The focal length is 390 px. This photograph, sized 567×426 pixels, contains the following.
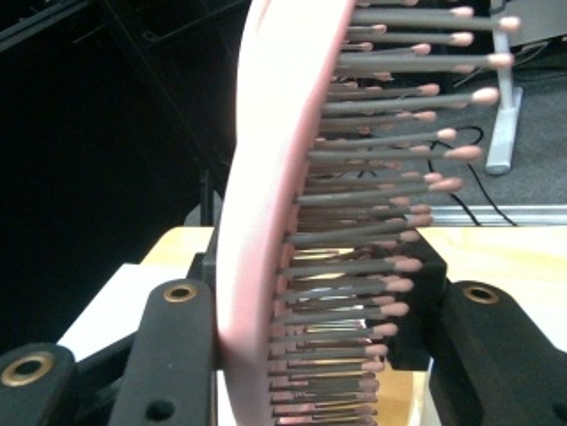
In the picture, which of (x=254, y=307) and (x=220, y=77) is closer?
(x=254, y=307)

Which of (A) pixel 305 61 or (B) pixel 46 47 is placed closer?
(A) pixel 305 61

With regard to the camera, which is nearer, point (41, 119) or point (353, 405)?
point (353, 405)

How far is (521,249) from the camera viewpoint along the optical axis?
1.094ft

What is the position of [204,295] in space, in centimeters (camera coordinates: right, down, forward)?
(-1.5, 1.6, 7.4)

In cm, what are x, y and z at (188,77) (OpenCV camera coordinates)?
(-33.4, -47.7, 134.1)

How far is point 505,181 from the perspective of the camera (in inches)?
47.72

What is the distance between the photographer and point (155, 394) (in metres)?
0.05

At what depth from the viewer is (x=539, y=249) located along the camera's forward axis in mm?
327

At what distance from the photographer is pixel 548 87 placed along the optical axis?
1.47 metres

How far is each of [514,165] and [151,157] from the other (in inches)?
48.15

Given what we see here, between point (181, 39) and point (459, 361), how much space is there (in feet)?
4.59

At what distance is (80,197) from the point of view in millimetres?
1173

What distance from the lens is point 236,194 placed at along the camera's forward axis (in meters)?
0.06

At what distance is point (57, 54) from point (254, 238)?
4.307 feet

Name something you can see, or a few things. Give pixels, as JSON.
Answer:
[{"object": "hairbrush", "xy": [310, 205]}]

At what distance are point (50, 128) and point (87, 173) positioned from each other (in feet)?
0.54

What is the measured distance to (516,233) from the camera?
0.35m
